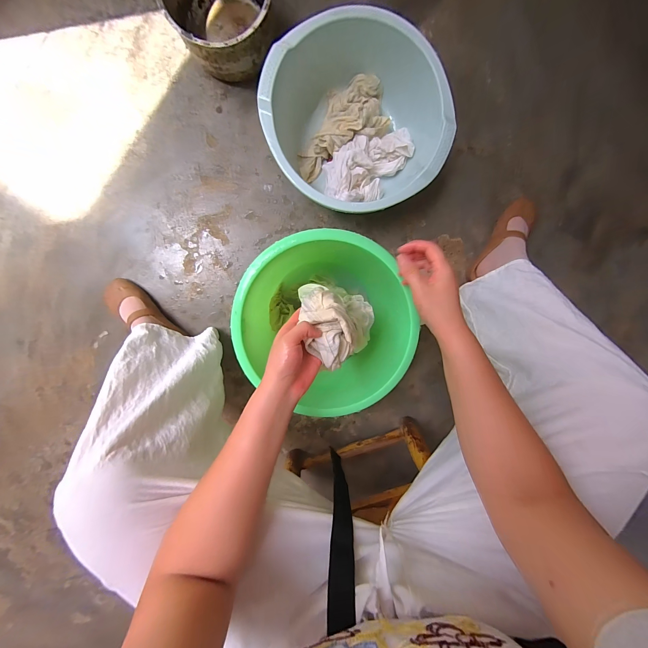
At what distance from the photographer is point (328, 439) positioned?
80.0 centimetres

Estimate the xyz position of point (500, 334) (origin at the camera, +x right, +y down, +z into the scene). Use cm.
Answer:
(35.0, 2.0, 55.8)

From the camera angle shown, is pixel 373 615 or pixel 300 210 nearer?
pixel 373 615

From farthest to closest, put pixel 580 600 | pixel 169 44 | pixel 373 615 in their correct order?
pixel 169 44 > pixel 373 615 > pixel 580 600

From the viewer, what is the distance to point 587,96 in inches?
26.47

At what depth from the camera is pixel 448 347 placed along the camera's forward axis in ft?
1.209

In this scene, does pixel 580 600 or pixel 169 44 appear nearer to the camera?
pixel 580 600

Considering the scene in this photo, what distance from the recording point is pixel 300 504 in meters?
0.401

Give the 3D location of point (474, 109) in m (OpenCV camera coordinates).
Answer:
(0.358, -0.510, 0.672)

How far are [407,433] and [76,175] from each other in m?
1.038

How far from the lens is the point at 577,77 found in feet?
2.174

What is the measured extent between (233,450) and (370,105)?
29.19 inches

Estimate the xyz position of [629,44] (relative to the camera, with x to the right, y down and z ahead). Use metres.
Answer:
(0.699, -0.639, 0.646)

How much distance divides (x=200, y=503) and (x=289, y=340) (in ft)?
0.668

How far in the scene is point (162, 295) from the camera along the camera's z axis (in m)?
0.714

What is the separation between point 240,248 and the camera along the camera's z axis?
0.715 metres

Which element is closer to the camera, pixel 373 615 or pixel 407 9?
pixel 373 615

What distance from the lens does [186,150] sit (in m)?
0.670

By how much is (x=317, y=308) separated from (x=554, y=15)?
2.923 ft

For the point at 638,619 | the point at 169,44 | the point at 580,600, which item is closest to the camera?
the point at 638,619

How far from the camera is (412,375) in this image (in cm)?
77.6

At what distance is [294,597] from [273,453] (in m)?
0.178

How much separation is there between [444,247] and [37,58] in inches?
41.06
